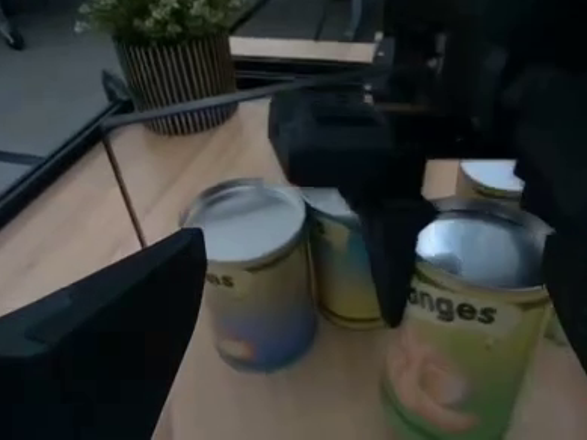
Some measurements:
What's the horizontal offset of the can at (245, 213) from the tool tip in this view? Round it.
Left: 6 cm
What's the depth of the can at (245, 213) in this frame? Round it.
27 cm
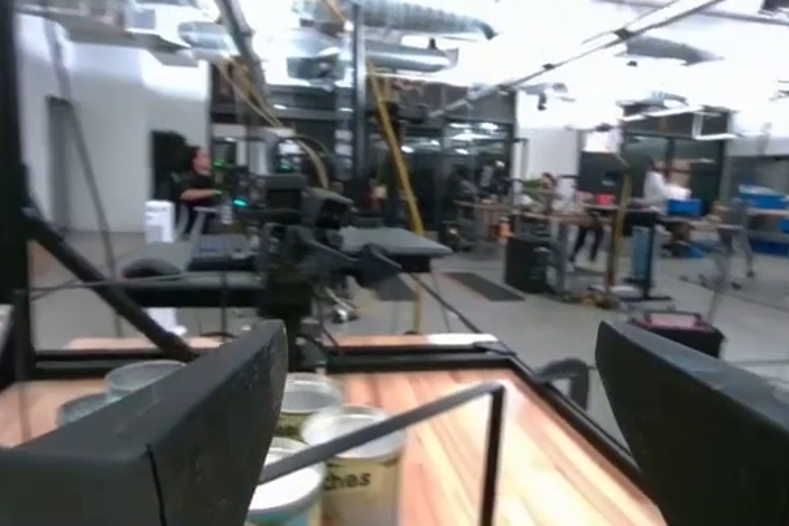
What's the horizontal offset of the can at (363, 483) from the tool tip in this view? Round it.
Left: 3 cm
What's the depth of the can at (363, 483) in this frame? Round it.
29 cm
